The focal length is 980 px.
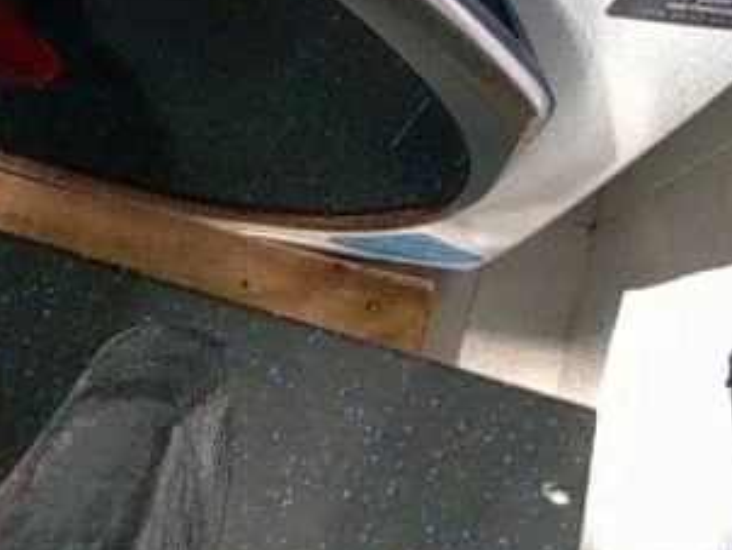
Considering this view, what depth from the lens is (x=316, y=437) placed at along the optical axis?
63.9 cm

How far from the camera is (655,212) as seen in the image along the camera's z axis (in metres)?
0.655

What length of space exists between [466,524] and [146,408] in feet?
1.863

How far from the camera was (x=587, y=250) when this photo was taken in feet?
2.547

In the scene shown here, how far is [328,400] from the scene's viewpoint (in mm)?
640

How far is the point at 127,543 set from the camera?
63 mm

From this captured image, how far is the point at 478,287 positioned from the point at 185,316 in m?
0.241

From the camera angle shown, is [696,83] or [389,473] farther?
[389,473]

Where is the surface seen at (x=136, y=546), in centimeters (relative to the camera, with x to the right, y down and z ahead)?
(-1.5, 1.8, 6.4)

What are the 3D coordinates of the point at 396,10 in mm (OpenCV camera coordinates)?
(6, -55, 201)

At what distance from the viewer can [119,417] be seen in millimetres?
72

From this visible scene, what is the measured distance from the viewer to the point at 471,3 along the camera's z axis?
0.650ft

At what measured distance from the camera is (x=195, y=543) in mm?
82

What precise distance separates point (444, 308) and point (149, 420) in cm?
67.8

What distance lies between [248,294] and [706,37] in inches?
18.77

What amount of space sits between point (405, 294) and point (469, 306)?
0.077 meters

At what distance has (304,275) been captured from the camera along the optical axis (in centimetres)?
69.7

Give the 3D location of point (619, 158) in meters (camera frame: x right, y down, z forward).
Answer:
(0.087, -0.040, 0.341)

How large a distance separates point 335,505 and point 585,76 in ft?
1.374

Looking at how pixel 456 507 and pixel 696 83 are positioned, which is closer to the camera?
pixel 696 83
